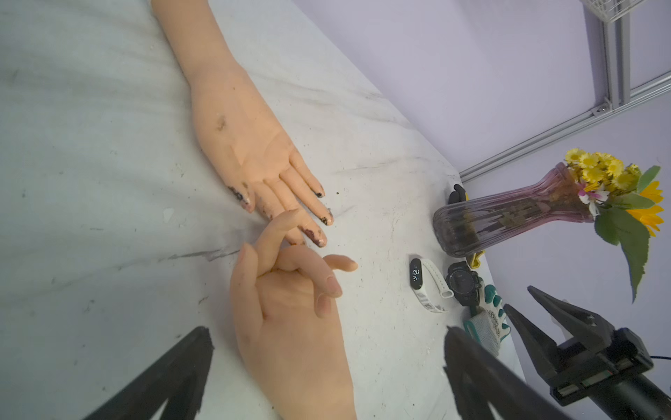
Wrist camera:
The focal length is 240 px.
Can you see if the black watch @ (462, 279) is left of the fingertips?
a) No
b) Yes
a
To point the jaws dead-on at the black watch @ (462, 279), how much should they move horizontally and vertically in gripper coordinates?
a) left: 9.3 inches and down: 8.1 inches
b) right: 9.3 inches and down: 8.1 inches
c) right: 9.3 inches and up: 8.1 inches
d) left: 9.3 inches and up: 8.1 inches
b
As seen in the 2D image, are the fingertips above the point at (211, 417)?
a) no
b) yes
b
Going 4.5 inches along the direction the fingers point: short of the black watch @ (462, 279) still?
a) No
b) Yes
b
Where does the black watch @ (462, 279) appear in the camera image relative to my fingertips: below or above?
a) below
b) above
b
